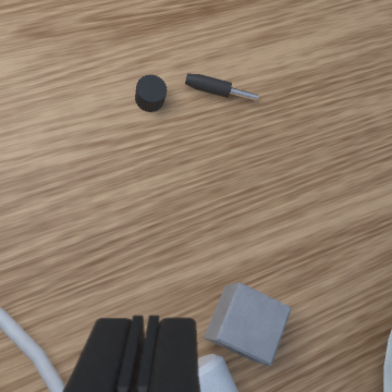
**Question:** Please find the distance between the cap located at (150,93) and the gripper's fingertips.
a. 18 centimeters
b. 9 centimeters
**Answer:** a

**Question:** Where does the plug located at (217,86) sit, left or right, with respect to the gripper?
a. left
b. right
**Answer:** b

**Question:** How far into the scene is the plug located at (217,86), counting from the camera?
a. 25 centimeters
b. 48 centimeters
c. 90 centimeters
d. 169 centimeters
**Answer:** a

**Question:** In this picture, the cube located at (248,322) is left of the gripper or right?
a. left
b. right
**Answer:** b

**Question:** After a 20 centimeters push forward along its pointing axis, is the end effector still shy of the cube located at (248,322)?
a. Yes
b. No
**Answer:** b

